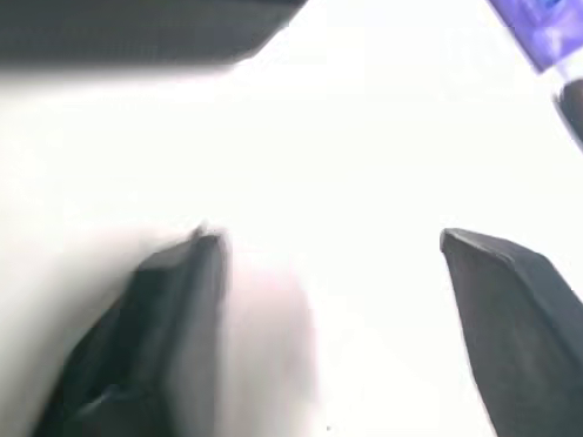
Between the spot at x=228, y=56 and the spot at x=245, y=297, the one closer to the camera is the spot at x=245, y=297.
The range from the camera to the spot at x=348, y=356 is 113 mm.
The 3D distance between the spot at x=245, y=297 and the spot at x=544, y=370 comes to 60 mm.
When the spot at x=333, y=325 and the spot at x=544, y=370 are compared by distance to the camera, the closer is the spot at x=544, y=370.
Taking depth into account, the spot at x=333, y=325 and the spot at x=126, y=73 are 79 mm apart.
The z-distance from the camera to the spot at x=282, y=278 is 110 mm.
The spot at x=126, y=73 lies at roughly 110 mm from the camera.
